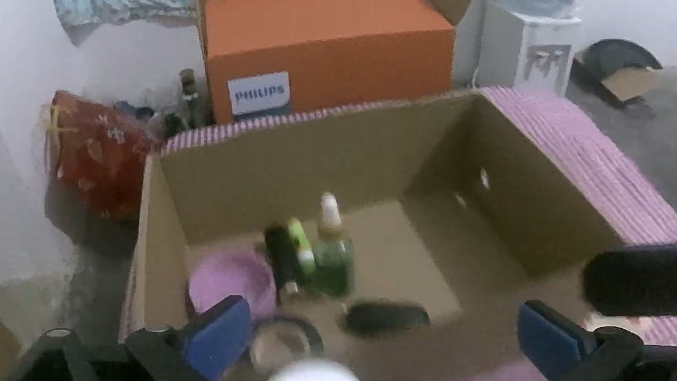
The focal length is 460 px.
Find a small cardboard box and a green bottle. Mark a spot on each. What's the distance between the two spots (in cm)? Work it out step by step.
Small cardboard box: at (297, 28), depth: about 67.3 cm
Green bottle: at (334, 250), depth: about 32.2 cm
Offset across the image: about 31.7 cm
Depth offset = 67.3 - 32.2 = 35.1 cm
Total distance = sqrt(offset across the image^2 + depth offset^2) = sqrt(31.7^2 + 35.1^2) = 47.3 cm
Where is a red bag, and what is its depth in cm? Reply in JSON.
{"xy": [102, 146], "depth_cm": 85.2}
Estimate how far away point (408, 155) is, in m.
0.42
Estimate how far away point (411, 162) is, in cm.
42.9
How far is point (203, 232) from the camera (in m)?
0.39
